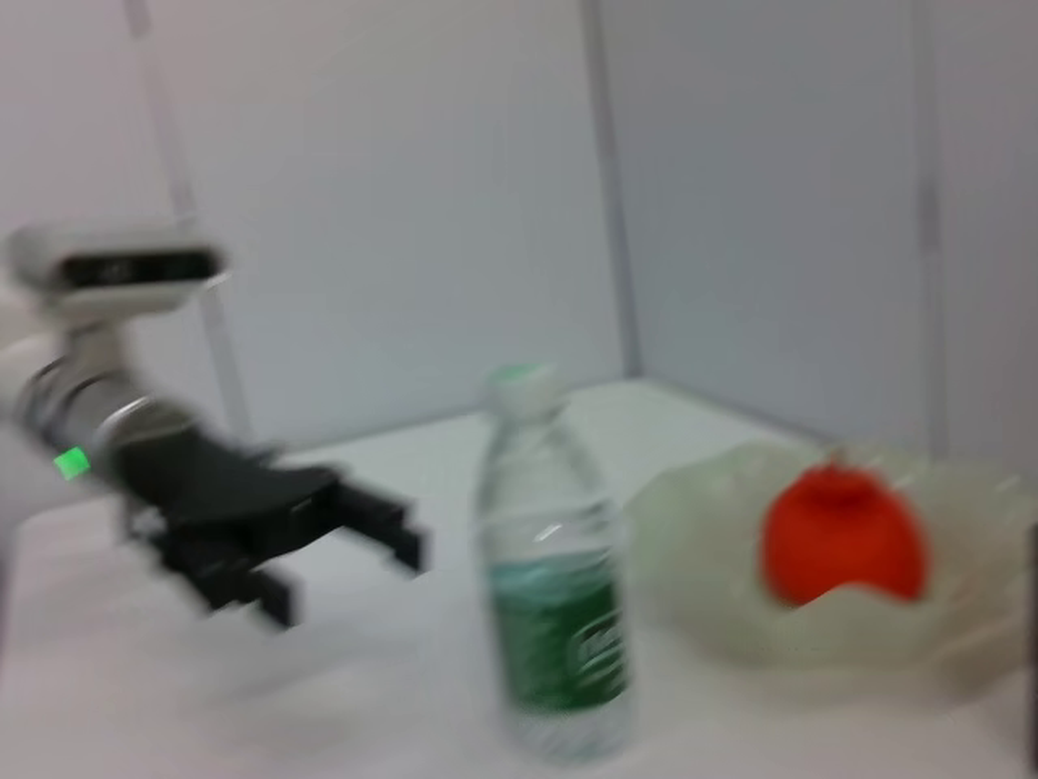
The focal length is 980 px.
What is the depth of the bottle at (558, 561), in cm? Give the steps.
Real size ≈ 5.8 cm
Edge pixels: (482, 569), (616, 556)
Apparent size = sqrt((616 - 482)^2 + (569 - 556)^2) = 135 px
Depth = focal length * real size / apparent size = 980 * 5.8 / 135 = 42.1 cm
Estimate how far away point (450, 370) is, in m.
0.972
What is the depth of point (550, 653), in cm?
41.4
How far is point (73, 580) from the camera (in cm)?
69.2
